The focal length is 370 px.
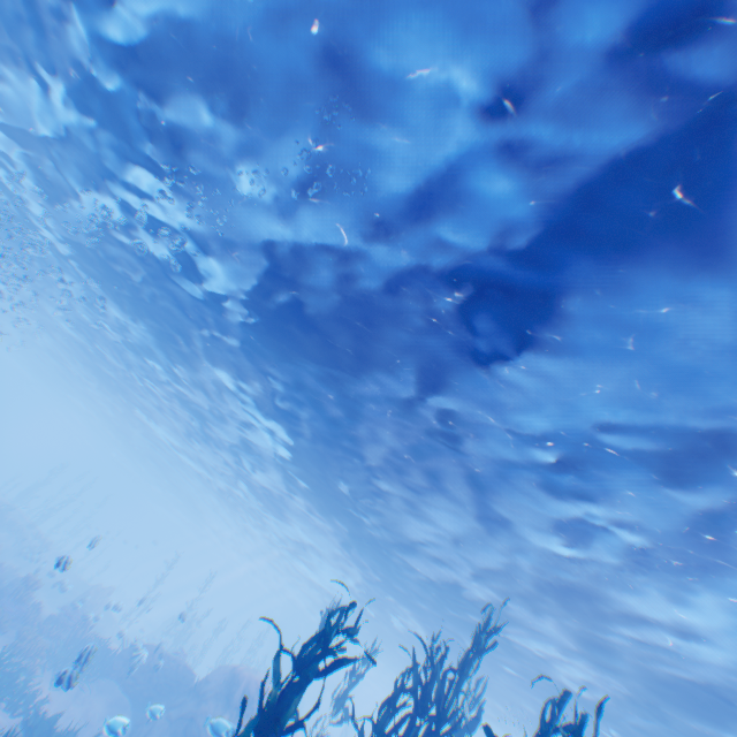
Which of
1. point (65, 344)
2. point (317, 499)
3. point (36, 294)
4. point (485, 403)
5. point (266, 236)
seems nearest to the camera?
point (485, 403)

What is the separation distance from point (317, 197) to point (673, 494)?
9951mm

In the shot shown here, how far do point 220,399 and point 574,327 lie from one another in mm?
17004

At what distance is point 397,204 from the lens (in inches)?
284

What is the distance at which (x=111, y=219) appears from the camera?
13.9m

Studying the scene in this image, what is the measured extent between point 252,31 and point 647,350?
9.06 m

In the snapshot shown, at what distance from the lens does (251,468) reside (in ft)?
77.5

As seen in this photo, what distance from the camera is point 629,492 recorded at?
27.5 feet

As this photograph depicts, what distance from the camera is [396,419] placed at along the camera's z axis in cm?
1163

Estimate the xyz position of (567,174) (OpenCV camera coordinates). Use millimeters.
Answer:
(2946, -2878, 5465)

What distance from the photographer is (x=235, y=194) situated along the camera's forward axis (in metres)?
9.48

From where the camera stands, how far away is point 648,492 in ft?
26.5

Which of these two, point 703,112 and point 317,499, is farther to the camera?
point 317,499

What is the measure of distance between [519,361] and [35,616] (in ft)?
86.5

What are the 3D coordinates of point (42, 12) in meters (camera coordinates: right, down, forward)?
(-8.26, -9.02, 9.33)

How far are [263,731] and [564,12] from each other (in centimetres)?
1003

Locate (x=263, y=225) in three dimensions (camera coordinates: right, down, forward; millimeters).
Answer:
(-2750, -3742, 9617)

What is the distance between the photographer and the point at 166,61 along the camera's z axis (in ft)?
26.8

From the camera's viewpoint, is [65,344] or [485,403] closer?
[485,403]

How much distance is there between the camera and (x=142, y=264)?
14.7 meters

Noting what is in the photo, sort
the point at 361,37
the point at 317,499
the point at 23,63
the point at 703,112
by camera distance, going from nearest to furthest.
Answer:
1. the point at 703,112
2. the point at 361,37
3. the point at 23,63
4. the point at 317,499

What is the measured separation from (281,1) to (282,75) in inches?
39.2

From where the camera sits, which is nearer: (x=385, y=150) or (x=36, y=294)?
(x=385, y=150)
